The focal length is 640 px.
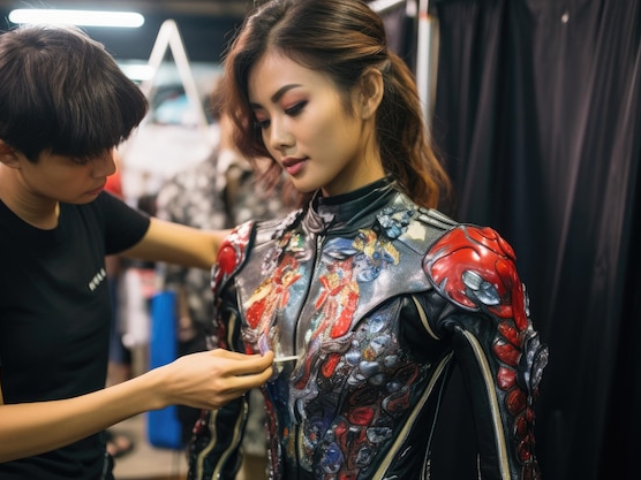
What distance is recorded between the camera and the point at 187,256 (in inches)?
63.2

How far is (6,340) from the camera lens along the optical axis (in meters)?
1.15

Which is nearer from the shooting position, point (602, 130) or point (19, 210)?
point (19, 210)

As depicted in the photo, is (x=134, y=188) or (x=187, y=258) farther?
(x=134, y=188)

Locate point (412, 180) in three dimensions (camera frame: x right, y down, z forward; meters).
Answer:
(0.18, -0.12, 1.29)

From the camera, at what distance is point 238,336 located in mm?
1324

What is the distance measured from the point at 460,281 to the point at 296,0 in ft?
1.86

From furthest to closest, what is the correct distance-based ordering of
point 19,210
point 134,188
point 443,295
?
1. point 134,188
2. point 19,210
3. point 443,295

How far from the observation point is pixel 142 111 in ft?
3.84

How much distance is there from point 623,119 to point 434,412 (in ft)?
2.40

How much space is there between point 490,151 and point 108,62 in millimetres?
1010

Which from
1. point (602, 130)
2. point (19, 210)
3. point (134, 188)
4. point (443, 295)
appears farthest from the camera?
point (134, 188)

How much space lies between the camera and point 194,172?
2.66 m

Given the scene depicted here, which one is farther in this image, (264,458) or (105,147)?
(264,458)

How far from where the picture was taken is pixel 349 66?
3.59ft

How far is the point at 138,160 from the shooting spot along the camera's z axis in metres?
3.13

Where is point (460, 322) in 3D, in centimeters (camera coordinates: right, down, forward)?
(22, 13, 101)

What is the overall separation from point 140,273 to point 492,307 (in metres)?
2.34

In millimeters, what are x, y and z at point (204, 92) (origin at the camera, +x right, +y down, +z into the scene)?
(-771, -982, 4262)

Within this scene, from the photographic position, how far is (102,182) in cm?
119

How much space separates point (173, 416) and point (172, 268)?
28.7 inches

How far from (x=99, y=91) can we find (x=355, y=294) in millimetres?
556

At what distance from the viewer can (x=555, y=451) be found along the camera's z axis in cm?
153
